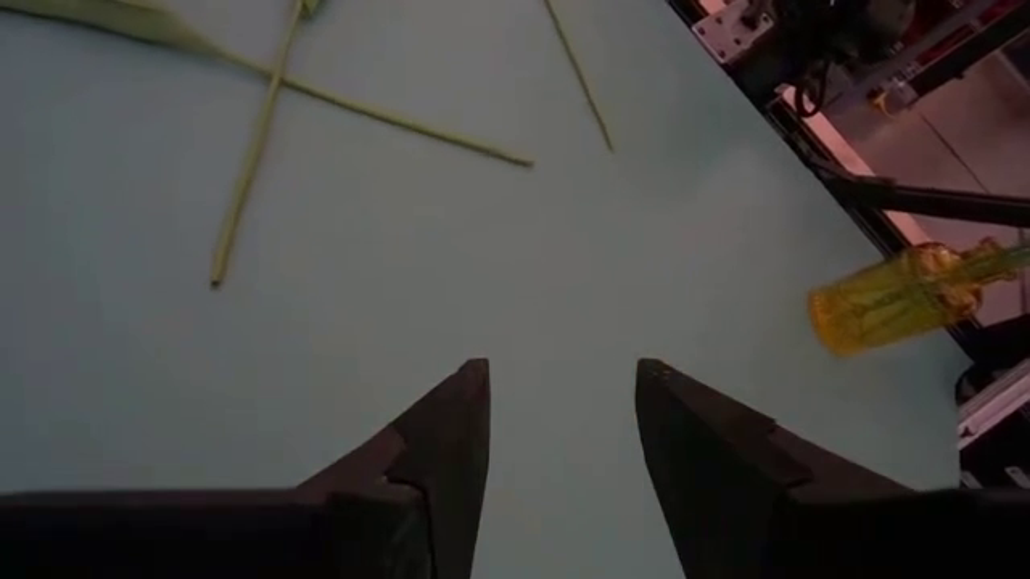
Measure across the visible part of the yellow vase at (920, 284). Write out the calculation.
Real size ≈ 6.6 cm
Edge pixels: (909, 248), (934, 329)
Size in the image = √((934 − 909)² + (329 − 248)²) = 85 px
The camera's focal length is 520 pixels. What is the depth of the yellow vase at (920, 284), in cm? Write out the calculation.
Depth = focal length × real size ÷ size in the image = 520 × 6.6 ÷ 85 = 40.4 cm
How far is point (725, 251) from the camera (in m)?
0.420
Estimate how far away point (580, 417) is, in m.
0.294
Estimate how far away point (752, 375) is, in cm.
37.6
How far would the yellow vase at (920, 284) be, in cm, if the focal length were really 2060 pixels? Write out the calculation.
Depth = focal length × real size ÷ size in the image = 2060 × 6.6 ÷ 85 = 160.0 cm
